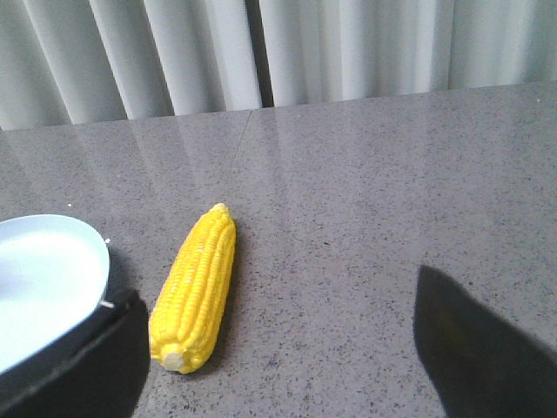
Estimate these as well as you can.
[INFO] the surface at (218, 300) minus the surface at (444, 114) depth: -286 mm
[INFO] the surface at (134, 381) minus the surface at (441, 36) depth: -529 mm
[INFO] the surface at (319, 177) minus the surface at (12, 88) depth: -245 mm
